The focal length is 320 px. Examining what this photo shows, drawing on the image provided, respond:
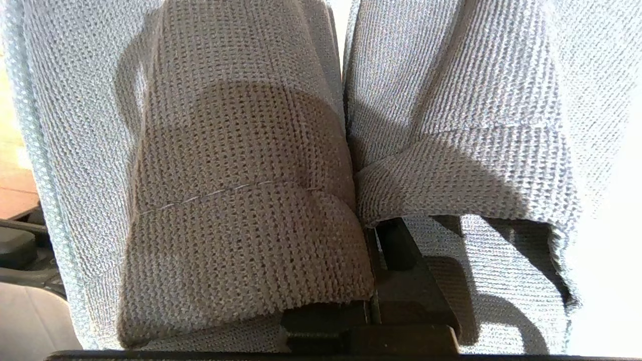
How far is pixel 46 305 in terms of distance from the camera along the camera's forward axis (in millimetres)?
236

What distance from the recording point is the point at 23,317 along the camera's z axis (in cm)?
24.0

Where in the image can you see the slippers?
[251, 200]

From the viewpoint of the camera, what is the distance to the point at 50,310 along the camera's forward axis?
237mm

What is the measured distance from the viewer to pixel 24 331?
0.804 ft

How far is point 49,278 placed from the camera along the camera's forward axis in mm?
244
